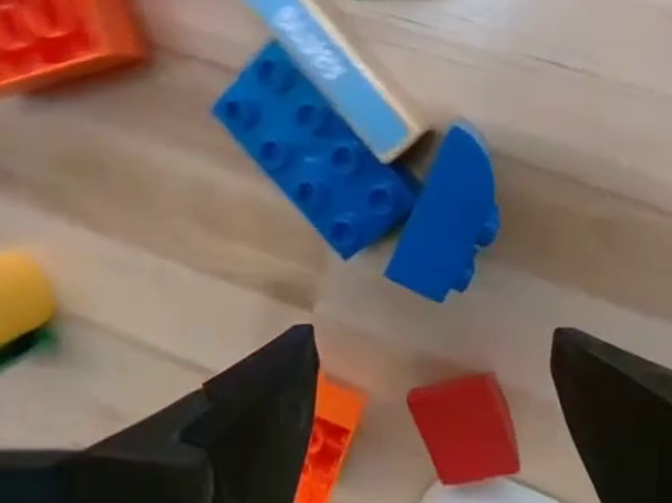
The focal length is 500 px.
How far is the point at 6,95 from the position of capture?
0.626 ft

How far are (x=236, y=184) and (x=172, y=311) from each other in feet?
0.215

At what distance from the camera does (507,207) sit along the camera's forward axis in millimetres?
161

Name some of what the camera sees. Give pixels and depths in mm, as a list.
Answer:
- small red block (463, 427): 170 mm
- blue studded brick (309, 165): 155 mm

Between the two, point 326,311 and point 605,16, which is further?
point 326,311

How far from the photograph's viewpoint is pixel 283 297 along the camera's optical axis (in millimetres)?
199

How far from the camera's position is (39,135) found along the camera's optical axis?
0.209 metres

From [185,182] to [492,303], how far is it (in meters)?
0.122

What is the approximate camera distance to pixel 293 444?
88mm

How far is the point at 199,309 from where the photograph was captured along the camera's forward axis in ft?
0.699

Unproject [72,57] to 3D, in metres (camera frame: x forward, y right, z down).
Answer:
(0.171, -0.083, -0.062)

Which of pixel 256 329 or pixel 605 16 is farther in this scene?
pixel 256 329

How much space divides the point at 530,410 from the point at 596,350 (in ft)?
0.349

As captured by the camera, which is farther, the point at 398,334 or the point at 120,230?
the point at 120,230

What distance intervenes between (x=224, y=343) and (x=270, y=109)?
0.343ft

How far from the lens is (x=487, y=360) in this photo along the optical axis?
0.180m

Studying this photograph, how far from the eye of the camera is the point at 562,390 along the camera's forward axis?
0.098m

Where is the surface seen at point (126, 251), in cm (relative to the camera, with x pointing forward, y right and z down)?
(21.5, -8.5, 0.0)
